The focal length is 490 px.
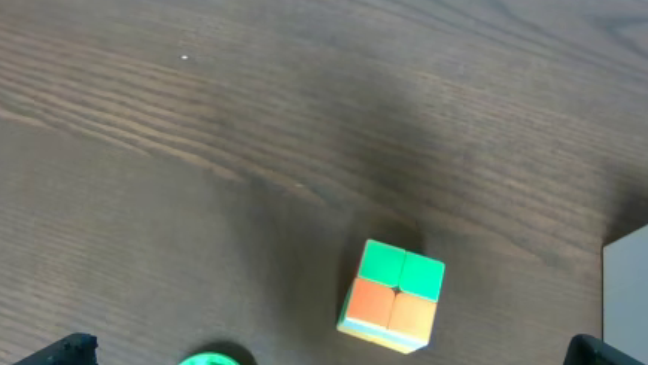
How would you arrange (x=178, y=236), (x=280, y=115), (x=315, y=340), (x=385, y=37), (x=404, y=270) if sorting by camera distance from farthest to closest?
(x=385, y=37) > (x=280, y=115) > (x=178, y=236) > (x=315, y=340) > (x=404, y=270)

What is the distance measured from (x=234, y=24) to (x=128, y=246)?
207mm

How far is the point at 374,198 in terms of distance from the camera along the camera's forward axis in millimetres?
356

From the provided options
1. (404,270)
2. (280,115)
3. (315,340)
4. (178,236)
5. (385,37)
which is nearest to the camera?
(404,270)

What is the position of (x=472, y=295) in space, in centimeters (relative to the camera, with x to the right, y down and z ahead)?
(10.2, 7.8, 33.1)

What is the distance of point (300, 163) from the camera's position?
364 mm

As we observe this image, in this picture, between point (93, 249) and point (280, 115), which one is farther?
point (280, 115)

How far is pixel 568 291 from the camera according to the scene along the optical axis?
33.7cm

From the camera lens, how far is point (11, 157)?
0.35 m

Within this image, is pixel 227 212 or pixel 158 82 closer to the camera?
pixel 227 212

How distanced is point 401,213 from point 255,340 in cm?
13.5

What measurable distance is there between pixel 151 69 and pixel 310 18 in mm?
142

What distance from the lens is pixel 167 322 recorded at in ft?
1.01

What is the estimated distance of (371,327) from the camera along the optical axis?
0.27m

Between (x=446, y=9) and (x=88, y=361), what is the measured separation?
0.42 metres

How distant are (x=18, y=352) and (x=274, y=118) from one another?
0.760ft

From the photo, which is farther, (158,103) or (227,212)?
(158,103)

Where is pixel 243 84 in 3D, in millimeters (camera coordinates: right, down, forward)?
(-65, -79, 390)

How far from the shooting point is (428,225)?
35.1 cm

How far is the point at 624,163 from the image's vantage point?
1.263ft

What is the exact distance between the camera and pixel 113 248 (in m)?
0.33

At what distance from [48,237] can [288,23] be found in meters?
0.25

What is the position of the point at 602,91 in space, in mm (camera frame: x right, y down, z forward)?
(239, -78, 413)
